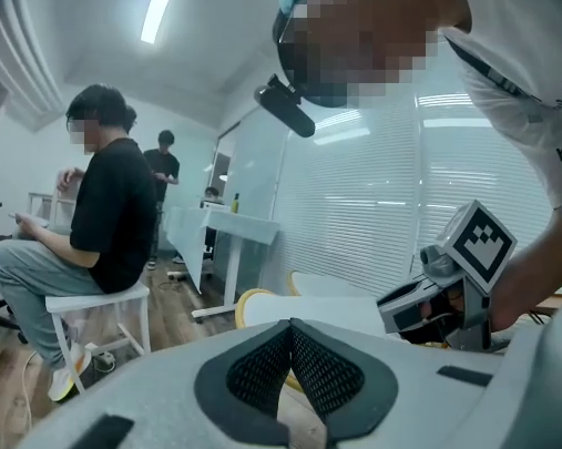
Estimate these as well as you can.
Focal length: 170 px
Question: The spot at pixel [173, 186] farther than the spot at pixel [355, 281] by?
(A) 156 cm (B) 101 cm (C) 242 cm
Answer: A

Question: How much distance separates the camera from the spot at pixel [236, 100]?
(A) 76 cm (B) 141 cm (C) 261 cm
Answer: C

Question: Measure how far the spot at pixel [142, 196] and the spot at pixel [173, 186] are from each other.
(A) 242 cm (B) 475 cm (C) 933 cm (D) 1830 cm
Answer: A

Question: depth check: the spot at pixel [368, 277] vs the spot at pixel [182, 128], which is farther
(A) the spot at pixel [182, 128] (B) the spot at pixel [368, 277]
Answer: A

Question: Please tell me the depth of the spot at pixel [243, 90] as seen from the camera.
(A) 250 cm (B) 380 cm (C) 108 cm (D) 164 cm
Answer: A

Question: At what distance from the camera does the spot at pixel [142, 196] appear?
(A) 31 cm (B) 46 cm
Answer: B

